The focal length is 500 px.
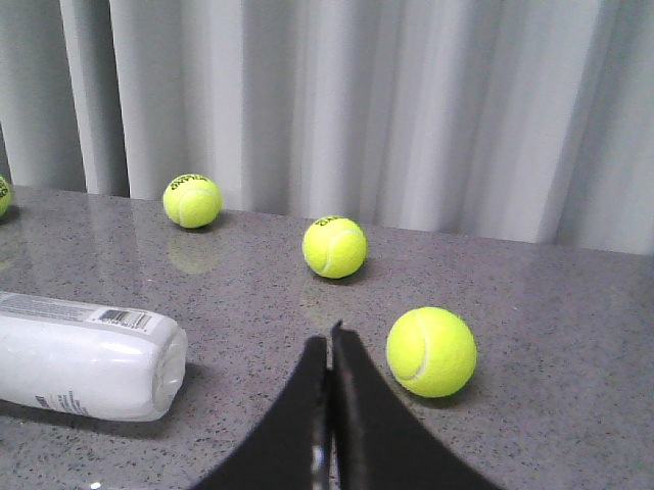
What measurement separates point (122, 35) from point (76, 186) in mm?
250

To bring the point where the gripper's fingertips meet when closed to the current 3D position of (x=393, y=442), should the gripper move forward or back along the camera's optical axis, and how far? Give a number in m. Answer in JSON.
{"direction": "back", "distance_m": 0.045}

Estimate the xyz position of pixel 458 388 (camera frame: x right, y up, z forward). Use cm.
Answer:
(9.7, -11.2, 36.6)

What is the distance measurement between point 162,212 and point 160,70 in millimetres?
179

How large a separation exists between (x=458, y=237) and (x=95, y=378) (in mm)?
472

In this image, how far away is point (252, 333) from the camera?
0.439 m

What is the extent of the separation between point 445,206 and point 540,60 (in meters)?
0.202

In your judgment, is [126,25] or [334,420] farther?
[126,25]

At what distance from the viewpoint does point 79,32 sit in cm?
61.4

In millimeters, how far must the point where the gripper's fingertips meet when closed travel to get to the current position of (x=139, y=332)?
240

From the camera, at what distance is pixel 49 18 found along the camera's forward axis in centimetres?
64.2

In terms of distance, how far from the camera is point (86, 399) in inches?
12.30

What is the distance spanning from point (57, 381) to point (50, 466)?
51mm

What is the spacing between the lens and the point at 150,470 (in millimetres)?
311

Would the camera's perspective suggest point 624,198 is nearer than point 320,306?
No

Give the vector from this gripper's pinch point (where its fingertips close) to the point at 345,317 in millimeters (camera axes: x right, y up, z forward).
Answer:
(18, -47, 353)

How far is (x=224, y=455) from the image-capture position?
323 millimetres

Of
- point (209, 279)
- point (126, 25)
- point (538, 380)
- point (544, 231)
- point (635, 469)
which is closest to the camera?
point (635, 469)

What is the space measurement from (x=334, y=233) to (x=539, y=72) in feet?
1.022

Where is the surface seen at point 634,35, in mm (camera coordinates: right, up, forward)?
(349, 223, 570)

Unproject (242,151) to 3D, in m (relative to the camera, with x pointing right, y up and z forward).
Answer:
(-0.103, 0.104, 0.640)

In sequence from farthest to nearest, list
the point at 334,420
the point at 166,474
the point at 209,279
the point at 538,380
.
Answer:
the point at 209,279 → the point at 538,380 → the point at 166,474 → the point at 334,420

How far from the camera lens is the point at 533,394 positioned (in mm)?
391

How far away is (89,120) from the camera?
660mm

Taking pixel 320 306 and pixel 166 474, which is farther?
pixel 320 306

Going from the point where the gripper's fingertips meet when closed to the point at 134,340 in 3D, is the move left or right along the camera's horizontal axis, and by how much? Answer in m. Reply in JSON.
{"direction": "left", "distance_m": 0.121}

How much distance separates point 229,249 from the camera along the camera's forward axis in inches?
22.70
